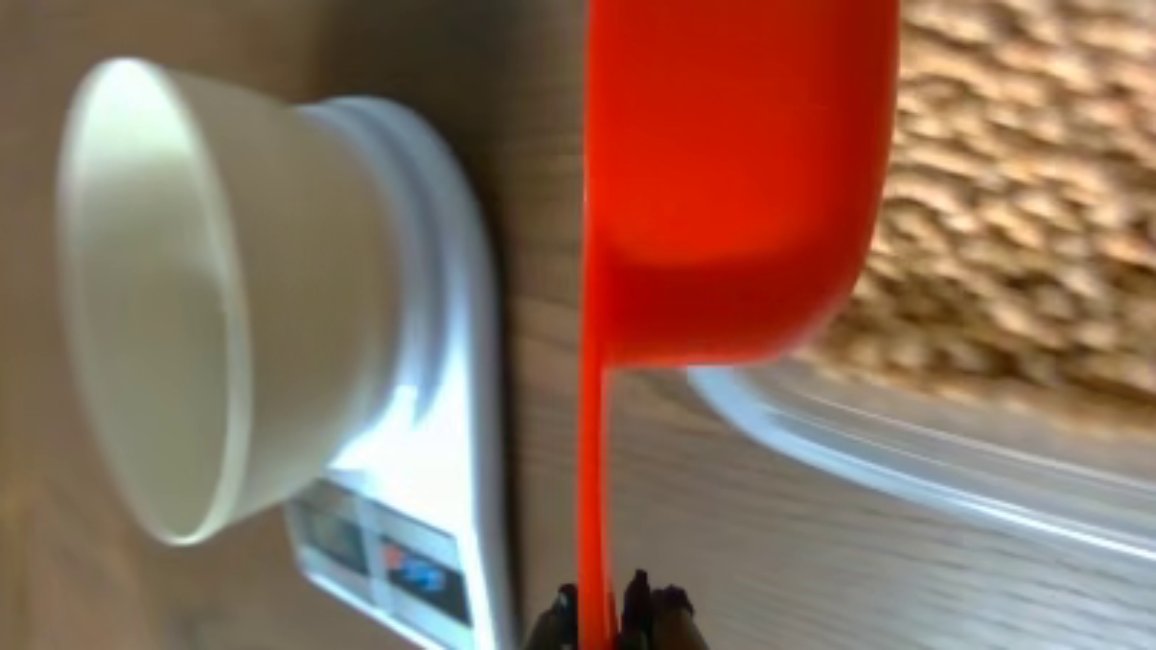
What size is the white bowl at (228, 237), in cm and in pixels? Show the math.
Physical size ≈ 13.7 cm
Edge pixels: (220, 84), (244, 515)
Size in pixels = sqrt((244 - 220)^2 + (515 - 84)^2) = 432 px
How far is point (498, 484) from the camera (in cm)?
34.2
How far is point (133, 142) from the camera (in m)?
0.350
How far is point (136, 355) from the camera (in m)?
0.386
